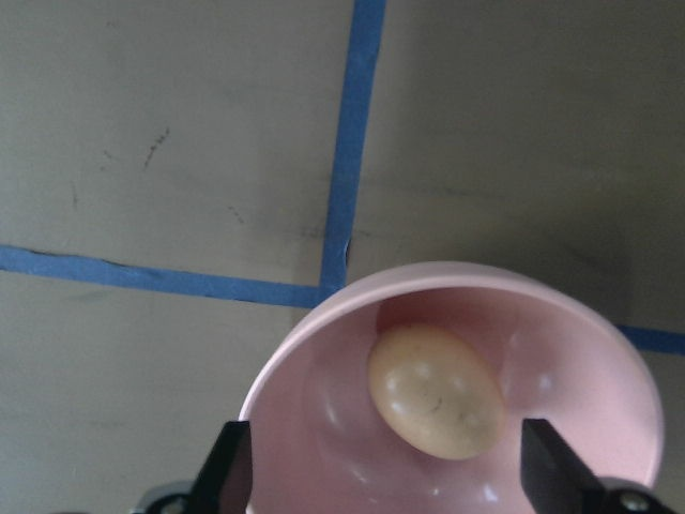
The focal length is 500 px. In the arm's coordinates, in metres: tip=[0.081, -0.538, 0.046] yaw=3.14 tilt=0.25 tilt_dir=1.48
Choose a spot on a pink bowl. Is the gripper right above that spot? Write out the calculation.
Pink bowl: pixel (329, 457)
Going straight down, the gripper lands at: (379, 381)
Gap right in the image ≈ -0.020 m
Gap up in the image ≈ -0.029 m
Image right, in the arm's axes = (cos(yaw), sin(yaw)) = (cos(3.14), sin(3.14)) = (-1.000, 0.002)
Image up, in the arm's axes = (-sin(yaw), cos(yaw)) = (-0.002, -1.000)
Move = gap right × image right + gap up × image up = -0.020 × (-1.000, 0.002) + (-0.029) × (-0.002, -1.000) = (0.020, 0.029) m
Target = tip + move = (0.081, -0.538) + (0.020, 0.029) = (0.101, -0.509) m
Length of the move = √(0.020² + 0.029²) = 0.035 m
Lined up (within 0.02 m)? 0.035 ≥ 0.02, so no
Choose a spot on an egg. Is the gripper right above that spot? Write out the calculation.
Egg: pixel (434, 390)
Going straight down, the gripper lands at: (379, 381)
Gap right in the image ≈ 0.020 m
Gap up in the image ≈ -0.002 m
Image right, in the arm's axes = (cos(yaw), sin(yaw)) = (cos(3.14), sin(3.14)) = (-1.000, 0.002)
Image up, in the arm's axes = (-sin(yaw), cos(yaw)) = (-0.002, -1.000)
Move = gap right × image right + gap up × image up = 0.020 × (-1.000, 0.002) + (-0.002) × (-0.002, -1.000) = (-0.020, 0.002) m
Target = tip + move = (0.081, -0.538) + (-0.020, 0.002) = (0.061, -0.536) m
Length of the move = √((-0.020)² + 0.002²) = 0.02010 m
Lined up (within 0.02 m)? 0.02010 ≥ 0.02, so no
